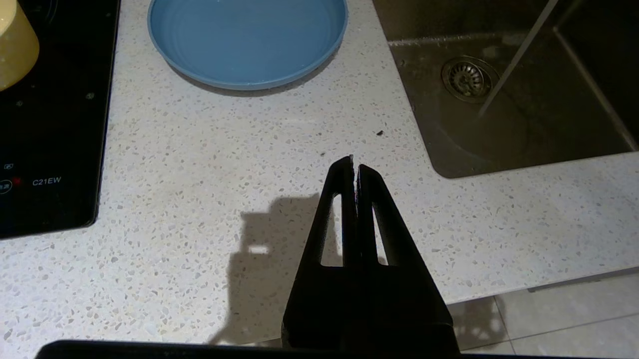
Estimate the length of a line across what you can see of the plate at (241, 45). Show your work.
Actual size ≈ 17.6 cm
Endpoints: (154, 45), (340, 45)
Size in the image = 340 − 154 = 186 px
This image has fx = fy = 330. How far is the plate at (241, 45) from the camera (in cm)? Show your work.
Depth = focal length × actual size / size in the image = 330 × 17.6 / 186 = 31.2 cm
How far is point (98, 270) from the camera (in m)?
0.247
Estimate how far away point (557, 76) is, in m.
0.641
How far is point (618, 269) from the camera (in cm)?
26.7
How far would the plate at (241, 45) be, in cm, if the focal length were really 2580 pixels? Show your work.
Depth = focal length × actual size / size in the image = 2580 × 17.6 / 186 = 244.1 cm
